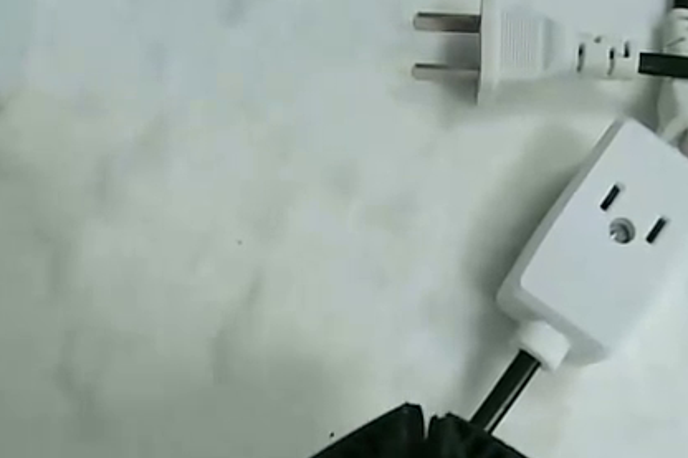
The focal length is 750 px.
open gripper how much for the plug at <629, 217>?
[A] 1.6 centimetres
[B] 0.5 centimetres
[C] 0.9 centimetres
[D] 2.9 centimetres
[D] 2.9 centimetres
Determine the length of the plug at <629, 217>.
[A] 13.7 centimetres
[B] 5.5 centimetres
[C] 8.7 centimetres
[B] 5.5 centimetres
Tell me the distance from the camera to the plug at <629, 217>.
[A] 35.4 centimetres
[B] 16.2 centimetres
[B] 16.2 centimetres
